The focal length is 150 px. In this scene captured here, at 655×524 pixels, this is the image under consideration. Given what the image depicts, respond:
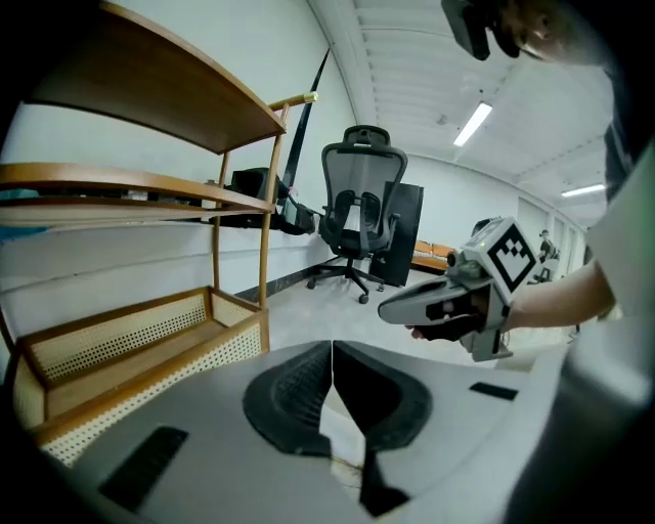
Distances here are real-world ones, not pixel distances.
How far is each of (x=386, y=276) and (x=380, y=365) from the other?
64.33 inches

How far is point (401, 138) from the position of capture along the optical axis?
2799 mm

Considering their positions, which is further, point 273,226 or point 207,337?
point 273,226

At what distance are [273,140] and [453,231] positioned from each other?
3934 mm

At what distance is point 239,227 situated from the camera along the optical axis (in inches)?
22.79

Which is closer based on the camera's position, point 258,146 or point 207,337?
point 207,337

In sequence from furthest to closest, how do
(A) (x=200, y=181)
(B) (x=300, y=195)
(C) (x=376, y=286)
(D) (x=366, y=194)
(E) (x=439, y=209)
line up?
(E) (x=439, y=209) → (C) (x=376, y=286) → (B) (x=300, y=195) → (D) (x=366, y=194) → (A) (x=200, y=181)

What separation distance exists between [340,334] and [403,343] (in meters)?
0.303

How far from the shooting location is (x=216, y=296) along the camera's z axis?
47.2 cm

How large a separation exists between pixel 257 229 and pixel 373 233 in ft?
2.366

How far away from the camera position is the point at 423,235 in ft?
10.657

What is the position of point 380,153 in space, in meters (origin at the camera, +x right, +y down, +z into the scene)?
(0.311, -0.632, 0.761)

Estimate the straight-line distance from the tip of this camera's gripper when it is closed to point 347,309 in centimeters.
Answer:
83.9

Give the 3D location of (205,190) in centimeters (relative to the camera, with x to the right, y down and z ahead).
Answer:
(-18.6, -10.9, 18.8)

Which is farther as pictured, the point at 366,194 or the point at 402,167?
the point at 366,194

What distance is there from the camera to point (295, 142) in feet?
3.566

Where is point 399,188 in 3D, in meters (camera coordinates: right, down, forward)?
(0.729, -0.728, 1.372)

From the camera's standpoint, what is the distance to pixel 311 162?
1315 mm

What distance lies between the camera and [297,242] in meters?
1.042

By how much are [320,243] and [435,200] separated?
3.262 m

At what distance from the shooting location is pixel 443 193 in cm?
292.2

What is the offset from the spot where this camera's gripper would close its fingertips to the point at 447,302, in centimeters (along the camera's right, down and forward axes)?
(12.1, -1.0, 2.7)

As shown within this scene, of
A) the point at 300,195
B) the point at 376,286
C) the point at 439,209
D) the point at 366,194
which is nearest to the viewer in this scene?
the point at 366,194

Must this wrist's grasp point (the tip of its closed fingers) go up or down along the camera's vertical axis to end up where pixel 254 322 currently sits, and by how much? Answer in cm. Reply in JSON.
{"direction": "down", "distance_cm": 10.2}

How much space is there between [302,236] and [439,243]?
3491mm

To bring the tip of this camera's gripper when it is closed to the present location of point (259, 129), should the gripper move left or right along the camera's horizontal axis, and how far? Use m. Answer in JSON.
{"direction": "left", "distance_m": 0.181}

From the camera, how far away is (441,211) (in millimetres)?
3002
